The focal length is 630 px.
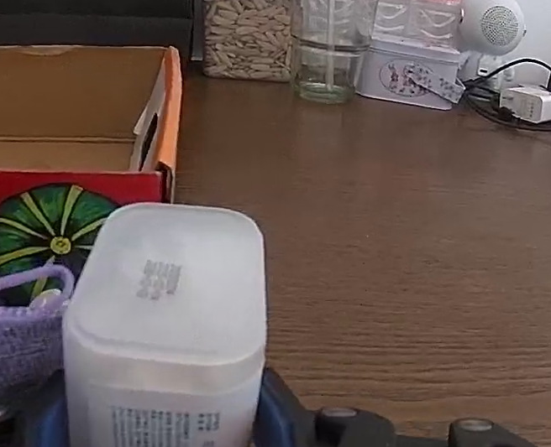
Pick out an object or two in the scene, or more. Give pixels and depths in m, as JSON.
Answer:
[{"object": "tabletop", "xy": [457, 303], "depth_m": 0.293}, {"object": "upright white tub", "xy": [165, 370], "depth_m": 0.099}]

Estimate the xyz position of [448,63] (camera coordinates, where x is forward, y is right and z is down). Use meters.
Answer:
(0.612, 0.181, -0.163)

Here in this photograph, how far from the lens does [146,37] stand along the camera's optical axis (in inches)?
23.65

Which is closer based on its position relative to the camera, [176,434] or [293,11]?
[176,434]

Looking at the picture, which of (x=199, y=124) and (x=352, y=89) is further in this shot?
(x=352, y=89)

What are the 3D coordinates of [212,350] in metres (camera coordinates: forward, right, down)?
(0.101, -0.010, 0.021)

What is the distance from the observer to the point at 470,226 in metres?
0.374

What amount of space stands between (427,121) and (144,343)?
521mm

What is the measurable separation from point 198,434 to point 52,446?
25mm

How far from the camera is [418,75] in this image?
61.5cm

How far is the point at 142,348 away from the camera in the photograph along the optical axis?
0.099 meters

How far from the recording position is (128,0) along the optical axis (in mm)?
583

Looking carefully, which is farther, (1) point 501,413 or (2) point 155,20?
(2) point 155,20

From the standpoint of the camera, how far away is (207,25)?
0.610m

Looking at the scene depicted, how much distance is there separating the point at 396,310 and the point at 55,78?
0.276 m

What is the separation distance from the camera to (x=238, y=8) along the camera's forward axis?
603mm

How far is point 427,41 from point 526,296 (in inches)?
16.27

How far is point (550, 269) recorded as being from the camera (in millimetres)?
334
